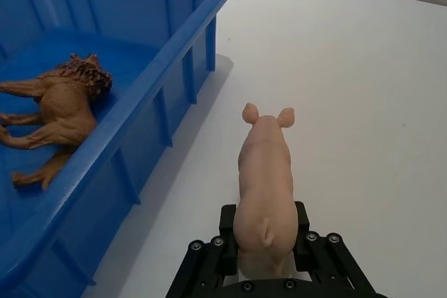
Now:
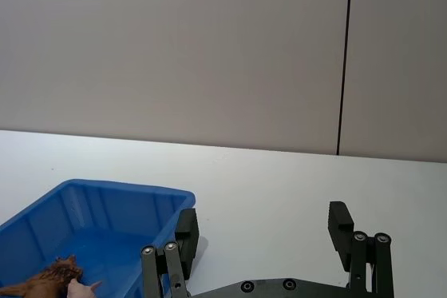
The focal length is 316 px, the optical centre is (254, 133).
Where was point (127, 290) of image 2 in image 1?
[150, 81]
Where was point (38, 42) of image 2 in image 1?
out of view
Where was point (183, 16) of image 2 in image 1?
out of view
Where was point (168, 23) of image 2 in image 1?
out of view
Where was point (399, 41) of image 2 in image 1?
out of view
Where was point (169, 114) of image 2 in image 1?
out of view
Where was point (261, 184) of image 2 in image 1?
[292, 10]
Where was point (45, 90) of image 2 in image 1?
out of view
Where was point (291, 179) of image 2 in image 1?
[330, 10]
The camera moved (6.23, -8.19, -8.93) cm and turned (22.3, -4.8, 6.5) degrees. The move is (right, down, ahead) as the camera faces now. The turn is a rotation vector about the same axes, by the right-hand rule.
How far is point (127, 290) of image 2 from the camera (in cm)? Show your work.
In image 1: (150, 81)
Lens distortion: small
Without the rotation = (150, 81) rotated by (-22.3, 4.8, -6.5) degrees = (179, 216)
Parallax in y = 216 − 290 = -74 px
Pixels from centre = 216 − 133 = 83 px
Depth = (focal length × move down − pixels from centre × move ahead) ÷ parallax = (316 × (-8.19) − 83 × (-8.93)) ÷ (-74) = (-2588.04 − (-741.19)) ÷ (-74) = -1846.85 ÷ (-74) = 25.0 cm
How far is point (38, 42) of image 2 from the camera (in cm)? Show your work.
In image 1: out of view, so can't triangulate
Depth ≈ 64.4 cm
